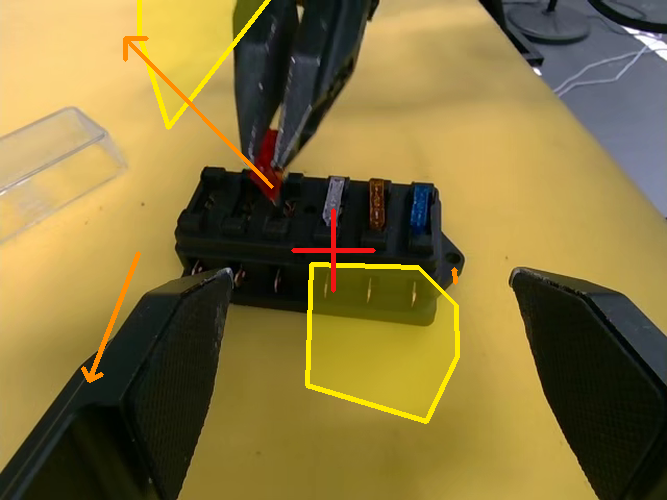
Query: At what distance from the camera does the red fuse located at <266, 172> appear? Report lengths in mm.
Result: Around 131 mm.
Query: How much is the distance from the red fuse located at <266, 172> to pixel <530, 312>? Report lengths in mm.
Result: Around 86 mm.
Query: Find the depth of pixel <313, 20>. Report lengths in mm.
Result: Around 113 mm.
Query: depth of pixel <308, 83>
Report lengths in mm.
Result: Around 111 mm.
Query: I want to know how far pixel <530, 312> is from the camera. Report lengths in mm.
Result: Around 94 mm.
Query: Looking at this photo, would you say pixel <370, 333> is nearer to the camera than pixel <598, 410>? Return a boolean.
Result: False
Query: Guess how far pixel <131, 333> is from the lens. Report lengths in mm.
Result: Around 66 mm.
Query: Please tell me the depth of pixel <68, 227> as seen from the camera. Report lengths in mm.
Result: Around 180 mm.
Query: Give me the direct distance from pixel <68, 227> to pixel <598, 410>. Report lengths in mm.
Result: Around 201 mm.
